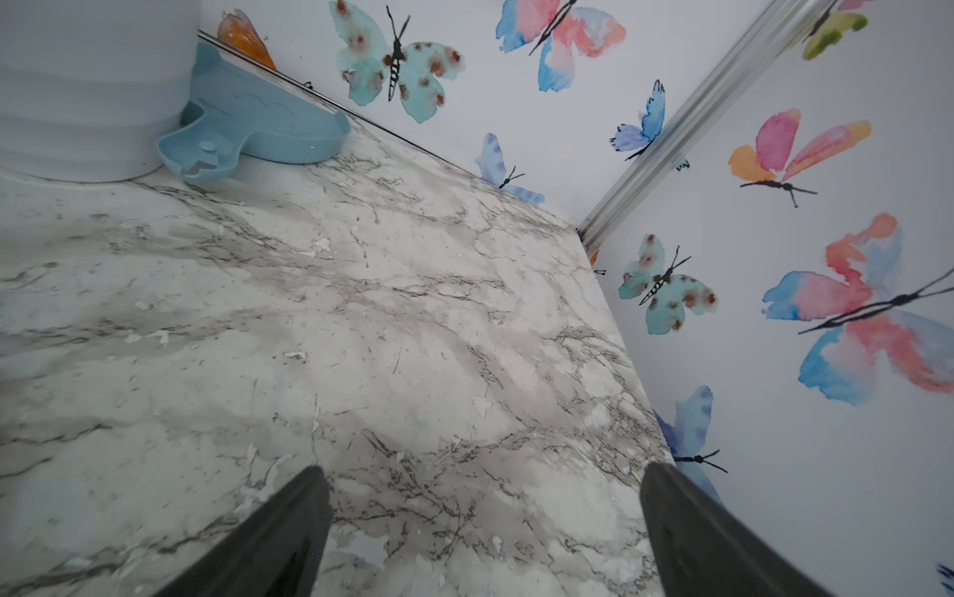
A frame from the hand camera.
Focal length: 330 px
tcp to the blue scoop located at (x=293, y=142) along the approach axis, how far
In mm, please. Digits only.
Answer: 230
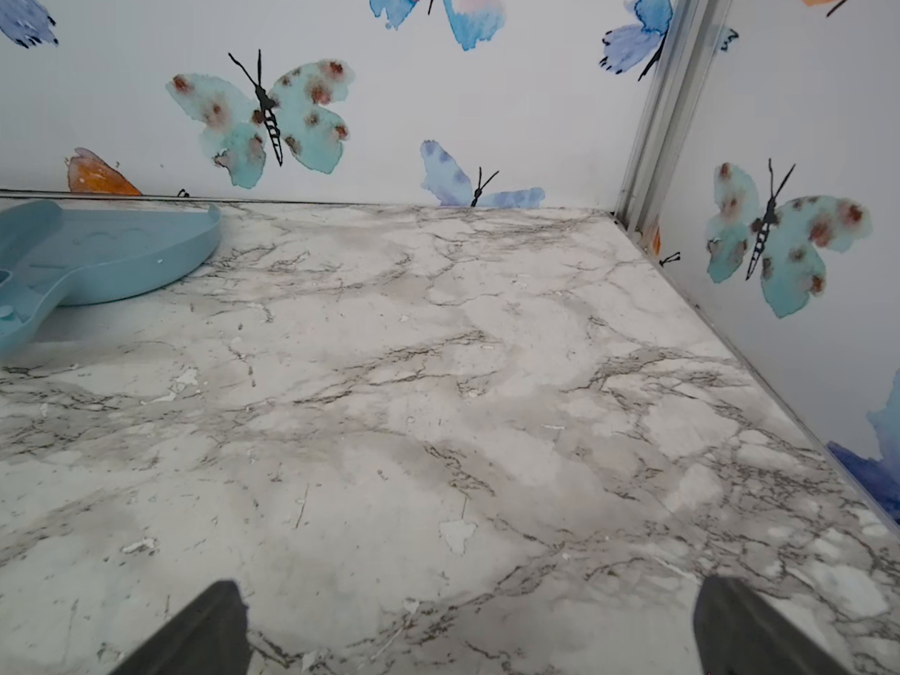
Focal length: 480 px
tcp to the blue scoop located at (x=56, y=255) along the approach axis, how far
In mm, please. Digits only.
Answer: 249
